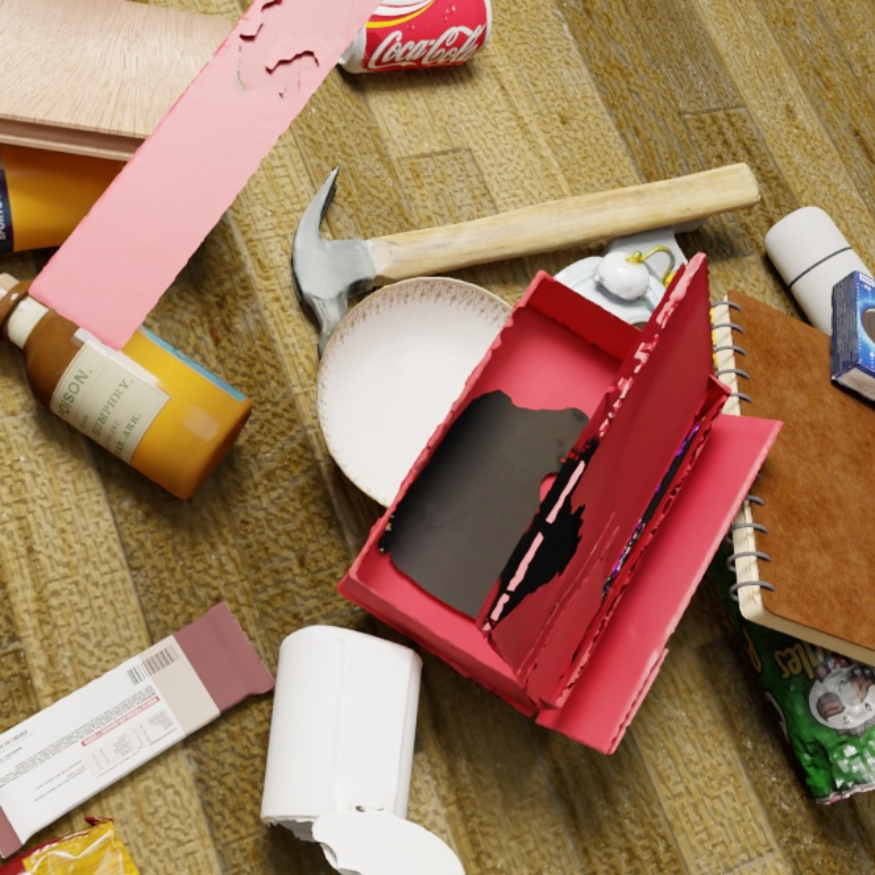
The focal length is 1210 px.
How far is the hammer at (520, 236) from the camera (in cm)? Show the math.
Edges: (309, 313), (744, 165)
True size across the view ≈ 30.5 cm
Size in the image = √((744 - 309)² + (313 - 165)²) = 459 px
Depth = focal length · true size / size in the image = 1210 · 30.5 / 459 = 80.4 cm
